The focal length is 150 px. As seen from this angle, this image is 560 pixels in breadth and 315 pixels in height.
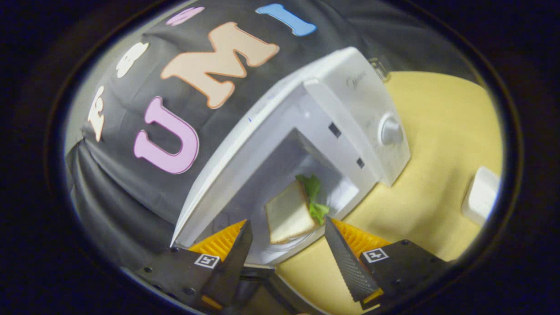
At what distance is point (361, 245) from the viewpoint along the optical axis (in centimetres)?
7.4

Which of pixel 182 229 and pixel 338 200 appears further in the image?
pixel 338 200

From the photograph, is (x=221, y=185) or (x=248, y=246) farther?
(x=221, y=185)

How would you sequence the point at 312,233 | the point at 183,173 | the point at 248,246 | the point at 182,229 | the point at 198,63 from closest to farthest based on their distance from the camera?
the point at 248,246 < the point at 182,229 < the point at 312,233 < the point at 198,63 < the point at 183,173

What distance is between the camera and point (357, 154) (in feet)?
0.611

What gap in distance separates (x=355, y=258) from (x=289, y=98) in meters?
0.153

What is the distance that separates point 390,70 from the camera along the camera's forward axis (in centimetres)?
38.7

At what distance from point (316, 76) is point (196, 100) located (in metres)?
0.464

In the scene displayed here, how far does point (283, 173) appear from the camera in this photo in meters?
0.405

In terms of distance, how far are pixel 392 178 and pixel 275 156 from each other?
29.5 cm

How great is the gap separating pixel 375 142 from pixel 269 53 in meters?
0.504

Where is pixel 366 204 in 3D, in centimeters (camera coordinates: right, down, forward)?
(16.7, 10.3, 23.2)

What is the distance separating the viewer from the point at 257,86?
0.453 metres

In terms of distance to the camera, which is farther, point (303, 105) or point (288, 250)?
point (288, 250)

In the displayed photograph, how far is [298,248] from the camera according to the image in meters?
0.242

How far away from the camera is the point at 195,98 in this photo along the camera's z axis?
40.7cm

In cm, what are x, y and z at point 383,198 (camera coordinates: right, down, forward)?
(19.3, 8.6, 21.4)

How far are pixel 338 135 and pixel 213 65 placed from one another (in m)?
0.491

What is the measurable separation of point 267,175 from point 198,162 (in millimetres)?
299

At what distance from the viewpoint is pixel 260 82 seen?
45.0 cm

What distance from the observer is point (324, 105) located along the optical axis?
138 millimetres

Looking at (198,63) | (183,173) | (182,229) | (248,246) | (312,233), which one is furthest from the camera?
(183,173)

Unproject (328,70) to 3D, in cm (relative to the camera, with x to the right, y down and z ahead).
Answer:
(4.3, -9.1, 10.5)
